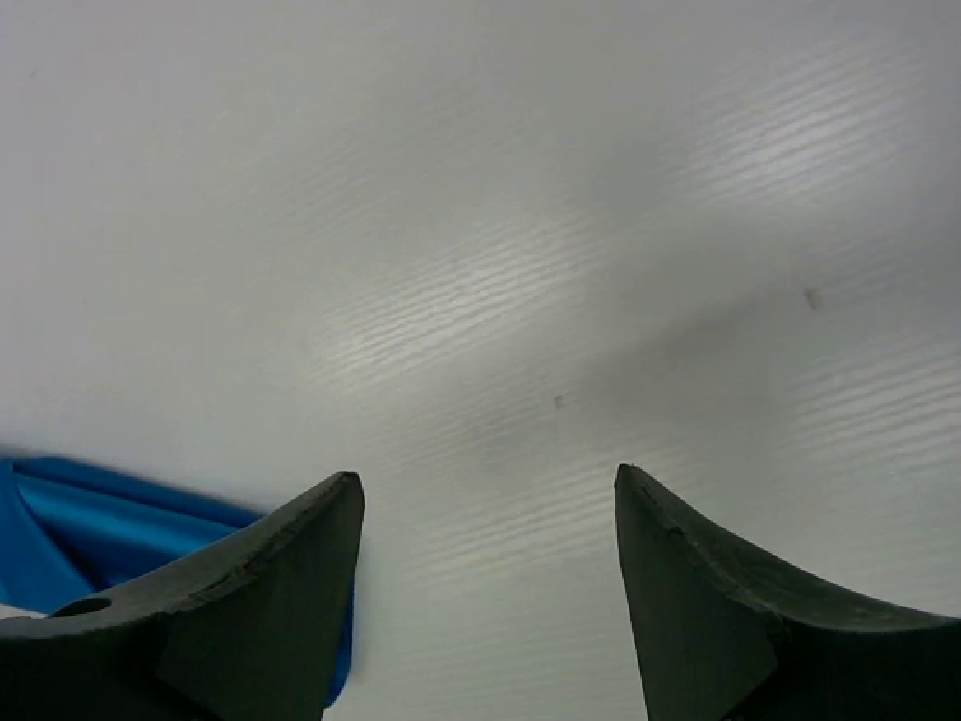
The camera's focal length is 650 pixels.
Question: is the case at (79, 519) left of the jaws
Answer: yes

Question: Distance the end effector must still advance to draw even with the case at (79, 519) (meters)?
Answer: 0.077 m

